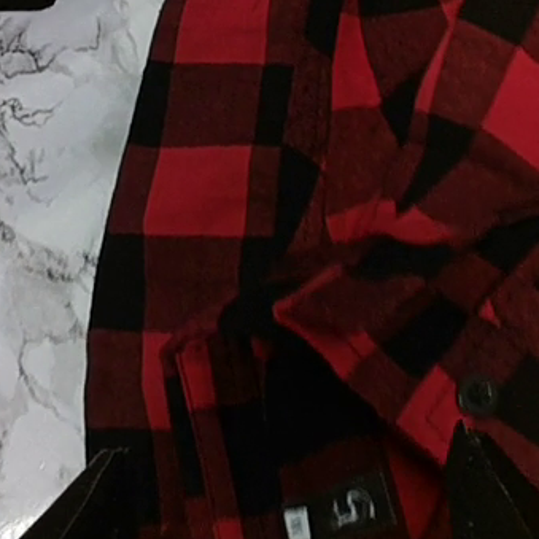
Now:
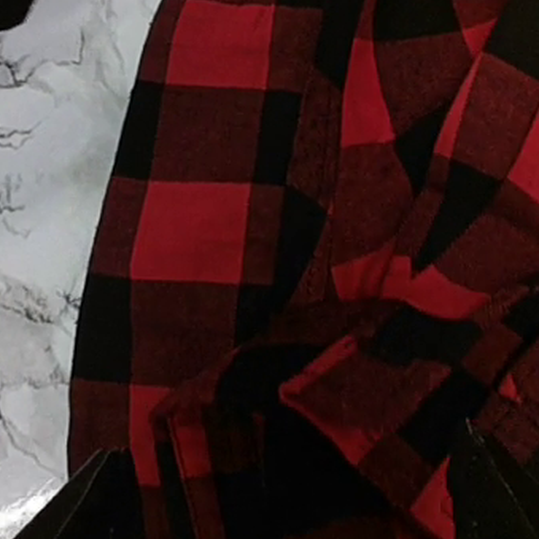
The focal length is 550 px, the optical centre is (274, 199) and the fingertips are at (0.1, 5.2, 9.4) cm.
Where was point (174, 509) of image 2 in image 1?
[182, 449]
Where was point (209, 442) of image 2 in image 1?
[213, 374]
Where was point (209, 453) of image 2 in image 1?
[213, 385]
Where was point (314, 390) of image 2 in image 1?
[303, 304]
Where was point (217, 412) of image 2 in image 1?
[222, 347]
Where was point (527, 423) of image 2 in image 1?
[506, 344]
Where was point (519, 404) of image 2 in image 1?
[498, 326]
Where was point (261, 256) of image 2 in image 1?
[262, 211]
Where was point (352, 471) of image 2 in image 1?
[342, 387]
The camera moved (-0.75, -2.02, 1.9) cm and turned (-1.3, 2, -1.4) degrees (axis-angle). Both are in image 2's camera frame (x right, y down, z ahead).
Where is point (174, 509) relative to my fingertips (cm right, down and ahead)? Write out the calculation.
Match in image 1: (182, 449)
Lens distortion: too large to triangulate
Depth by eye ~ 14.6 cm
Right of the camera ~ -3.0 cm
Down from the camera ~ 9.4 cm
From the fingertips = (right, down, depth) - fingertips = (-3.0, 9.4, 14.6) - (0.1, 5.2, 9.4) = (-3.1, 4.2, 5.2) cm
Would closing now pinch that exact spot? no
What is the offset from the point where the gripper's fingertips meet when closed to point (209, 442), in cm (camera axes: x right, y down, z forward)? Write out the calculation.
Match in image 1: (213, 374)
Lens distortion: too large to triangulate
Depth by eye ~ 15.5 cm
Right of the camera ~ -2.0 cm
Down from the camera ~ 7.4 cm
From the fingertips = (right, down, depth) - fingertips = (-2.0, 7.4, 15.5) - (0.1, 5.2, 9.4) = (-2.1, 2.2, 6.1) cm
Would closing now pinch that exact spot? no
